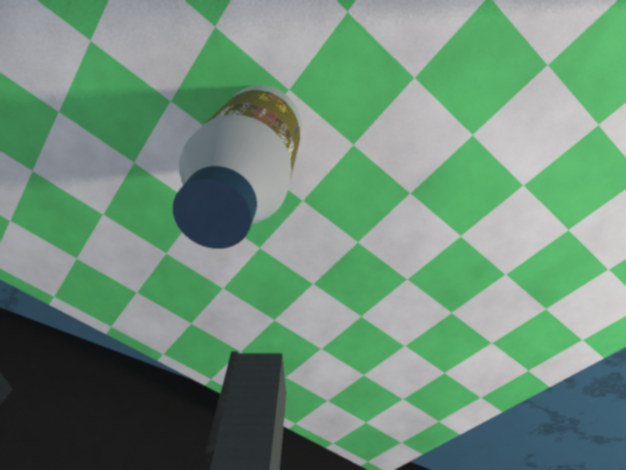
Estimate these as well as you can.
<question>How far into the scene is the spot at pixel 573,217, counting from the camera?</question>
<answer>around 274 mm</answer>
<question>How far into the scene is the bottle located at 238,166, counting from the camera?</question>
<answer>around 152 mm</answer>
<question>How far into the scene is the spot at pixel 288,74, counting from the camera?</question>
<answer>around 233 mm</answer>
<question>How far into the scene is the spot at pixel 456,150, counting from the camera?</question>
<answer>around 252 mm</answer>
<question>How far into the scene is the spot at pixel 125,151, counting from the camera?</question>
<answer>around 263 mm</answer>
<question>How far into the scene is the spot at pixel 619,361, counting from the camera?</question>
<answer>around 348 mm</answer>
